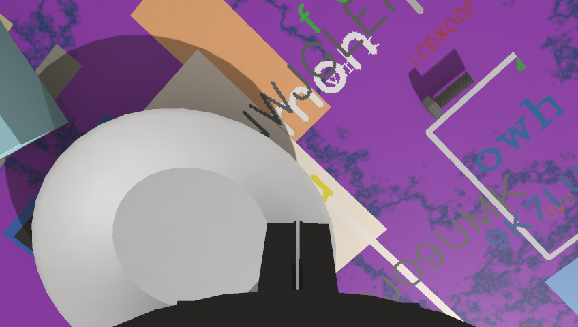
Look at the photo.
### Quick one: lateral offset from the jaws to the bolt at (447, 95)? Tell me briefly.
That's 0.065 metres right.

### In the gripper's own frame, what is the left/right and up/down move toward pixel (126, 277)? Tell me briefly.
Slide 0.087 metres left and 0.079 metres down.

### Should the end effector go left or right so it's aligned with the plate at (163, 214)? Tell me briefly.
Looks like left.

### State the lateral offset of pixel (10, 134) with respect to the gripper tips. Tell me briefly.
Estimate: 0.110 metres left.

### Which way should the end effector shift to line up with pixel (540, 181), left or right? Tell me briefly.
That's right.

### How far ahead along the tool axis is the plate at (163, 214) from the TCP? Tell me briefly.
Around 0.115 metres forward.

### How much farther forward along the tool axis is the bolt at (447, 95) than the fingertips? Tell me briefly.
That'd be 0.113 metres.

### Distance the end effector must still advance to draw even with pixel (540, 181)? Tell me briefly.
0.120 metres ahead.

